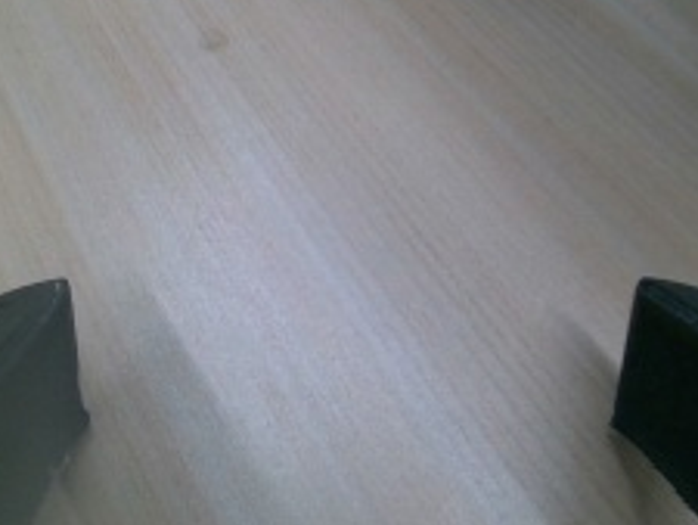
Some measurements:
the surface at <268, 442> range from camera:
10 centimeters
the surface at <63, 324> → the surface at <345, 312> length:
5 centimeters
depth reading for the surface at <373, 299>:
11 centimeters
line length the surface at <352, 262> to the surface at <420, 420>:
3 centimeters
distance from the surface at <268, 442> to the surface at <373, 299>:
3 centimeters
